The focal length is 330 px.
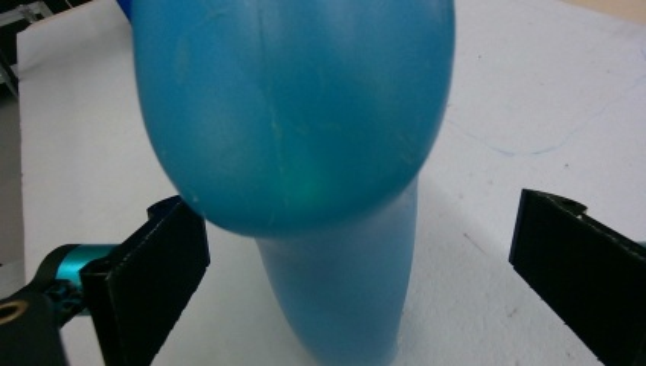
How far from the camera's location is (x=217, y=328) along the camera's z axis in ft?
0.582

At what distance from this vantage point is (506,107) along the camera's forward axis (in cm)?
24.8

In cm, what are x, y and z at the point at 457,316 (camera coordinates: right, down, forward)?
(6.8, 6.7, 16.5)

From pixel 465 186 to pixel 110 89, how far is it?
35.5 centimetres

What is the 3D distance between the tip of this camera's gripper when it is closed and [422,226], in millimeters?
102

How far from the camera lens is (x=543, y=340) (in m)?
0.154

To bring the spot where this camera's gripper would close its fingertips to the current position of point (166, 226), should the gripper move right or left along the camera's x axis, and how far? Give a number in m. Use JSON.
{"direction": "left", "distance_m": 0.046}

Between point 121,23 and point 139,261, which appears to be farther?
point 121,23

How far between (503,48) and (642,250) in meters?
0.281

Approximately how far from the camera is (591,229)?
71 millimetres

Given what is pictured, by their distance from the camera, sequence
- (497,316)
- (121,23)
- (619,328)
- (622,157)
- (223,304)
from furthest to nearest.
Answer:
(121,23) → (622,157) → (223,304) → (497,316) → (619,328)

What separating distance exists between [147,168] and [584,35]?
1.269ft

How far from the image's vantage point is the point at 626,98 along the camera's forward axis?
23.8cm

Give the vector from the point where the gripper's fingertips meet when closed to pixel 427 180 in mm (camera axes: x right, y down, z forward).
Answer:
(60, -8, 105)

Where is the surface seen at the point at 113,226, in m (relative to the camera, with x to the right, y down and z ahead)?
(-0.146, 0.031, 0.230)

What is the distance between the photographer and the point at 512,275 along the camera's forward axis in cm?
17.4

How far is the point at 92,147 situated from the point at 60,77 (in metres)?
0.160

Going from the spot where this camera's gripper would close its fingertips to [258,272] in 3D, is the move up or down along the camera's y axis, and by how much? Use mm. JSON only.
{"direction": "down", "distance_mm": 46}

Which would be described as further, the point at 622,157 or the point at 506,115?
the point at 506,115

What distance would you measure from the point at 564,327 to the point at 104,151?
1.119ft

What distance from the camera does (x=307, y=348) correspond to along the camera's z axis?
0.506 ft

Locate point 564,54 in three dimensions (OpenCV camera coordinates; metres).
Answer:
(0.203, -0.108, 0.276)

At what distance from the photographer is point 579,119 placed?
23.2 centimetres

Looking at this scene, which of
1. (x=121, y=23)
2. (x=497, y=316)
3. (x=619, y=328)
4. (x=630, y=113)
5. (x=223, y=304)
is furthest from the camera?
(x=121, y=23)

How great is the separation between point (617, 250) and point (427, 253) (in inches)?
4.95

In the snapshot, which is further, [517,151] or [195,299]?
[517,151]

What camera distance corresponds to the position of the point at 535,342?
0.506 ft
